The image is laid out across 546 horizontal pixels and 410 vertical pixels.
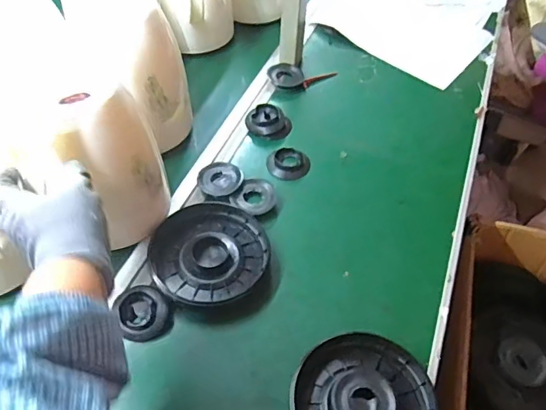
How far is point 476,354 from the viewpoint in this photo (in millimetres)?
602

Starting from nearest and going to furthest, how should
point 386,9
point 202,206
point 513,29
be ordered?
point 202,206
point 386,9
point 513,29

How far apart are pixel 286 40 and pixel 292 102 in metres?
0.100

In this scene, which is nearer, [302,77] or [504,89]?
[302,77]

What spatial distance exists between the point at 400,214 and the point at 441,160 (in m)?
0.123

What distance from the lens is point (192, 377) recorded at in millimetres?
506

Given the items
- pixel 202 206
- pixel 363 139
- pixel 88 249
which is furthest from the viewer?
pixel 363 139

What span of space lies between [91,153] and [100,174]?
0.024 meters

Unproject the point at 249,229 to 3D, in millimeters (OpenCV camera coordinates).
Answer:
(-30, 31, 611)

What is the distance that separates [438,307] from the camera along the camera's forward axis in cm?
56.6

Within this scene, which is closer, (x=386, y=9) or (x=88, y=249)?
(x=88, y=249)

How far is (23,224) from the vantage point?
392 millimetres

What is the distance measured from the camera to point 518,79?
116.0 cm

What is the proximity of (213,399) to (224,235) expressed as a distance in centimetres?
19.4

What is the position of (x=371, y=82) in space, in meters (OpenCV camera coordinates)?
(0.168, -0.210, 0.829)

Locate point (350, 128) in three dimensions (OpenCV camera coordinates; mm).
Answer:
(122, -120, 763)

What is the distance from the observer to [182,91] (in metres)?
0.674

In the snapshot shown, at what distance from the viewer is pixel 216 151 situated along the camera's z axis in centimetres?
70.7

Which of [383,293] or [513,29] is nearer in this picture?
[383,293]

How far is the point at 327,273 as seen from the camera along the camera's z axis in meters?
0.576

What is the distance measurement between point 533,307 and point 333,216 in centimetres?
32.5

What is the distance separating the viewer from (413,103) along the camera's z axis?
31.42 inches

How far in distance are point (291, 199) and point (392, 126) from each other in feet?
0.758
